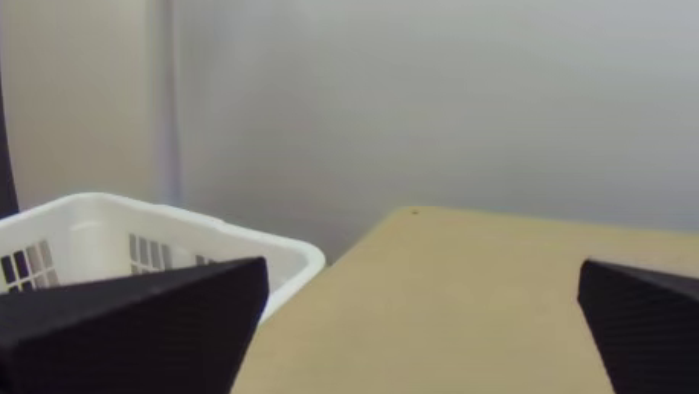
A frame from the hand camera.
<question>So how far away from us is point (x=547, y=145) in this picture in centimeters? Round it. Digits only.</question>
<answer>59</answer>
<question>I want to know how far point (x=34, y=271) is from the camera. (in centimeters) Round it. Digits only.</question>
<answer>59</answer>
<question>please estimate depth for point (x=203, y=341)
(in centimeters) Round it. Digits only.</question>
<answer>9</answer>
